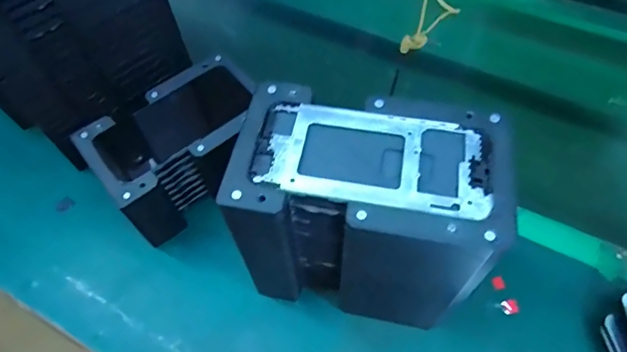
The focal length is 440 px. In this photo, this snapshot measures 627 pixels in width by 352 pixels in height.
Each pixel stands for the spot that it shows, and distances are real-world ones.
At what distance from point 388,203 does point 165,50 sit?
1.193ft

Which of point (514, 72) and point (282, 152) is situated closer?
point (282, 152)

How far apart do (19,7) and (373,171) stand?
36.1 cm

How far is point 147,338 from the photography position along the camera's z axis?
1.432 feet

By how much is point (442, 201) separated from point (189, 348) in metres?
0.30

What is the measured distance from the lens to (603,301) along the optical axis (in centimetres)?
43.4

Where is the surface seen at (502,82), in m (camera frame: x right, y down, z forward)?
(0.349, -0.172, 0.805)

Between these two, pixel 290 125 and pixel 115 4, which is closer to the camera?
pixel 290 125

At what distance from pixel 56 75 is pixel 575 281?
1.913 feet

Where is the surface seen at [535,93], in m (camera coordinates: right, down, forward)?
(0.405, -0.150, 0.794)

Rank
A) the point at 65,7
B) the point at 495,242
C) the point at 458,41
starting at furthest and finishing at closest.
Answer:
the point at 458,41
the point at 65,7
the point at 495,242

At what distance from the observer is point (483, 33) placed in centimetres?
76.6

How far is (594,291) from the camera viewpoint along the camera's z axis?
1.443 ft

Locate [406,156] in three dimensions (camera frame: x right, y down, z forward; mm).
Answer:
(64, -13, 299)

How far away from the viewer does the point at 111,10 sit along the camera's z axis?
0.45m

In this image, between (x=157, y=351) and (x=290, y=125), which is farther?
(x=157, y=351)

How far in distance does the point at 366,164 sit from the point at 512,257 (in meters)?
0.26

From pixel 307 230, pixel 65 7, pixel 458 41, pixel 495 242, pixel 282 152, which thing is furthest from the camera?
pixel 458 41

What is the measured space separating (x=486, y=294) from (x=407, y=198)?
0.747 ft

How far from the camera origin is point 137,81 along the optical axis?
20.54 inches

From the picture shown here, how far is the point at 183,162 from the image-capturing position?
0.45 metres

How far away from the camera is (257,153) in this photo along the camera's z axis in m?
0.30

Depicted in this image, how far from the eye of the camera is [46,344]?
96.1cm
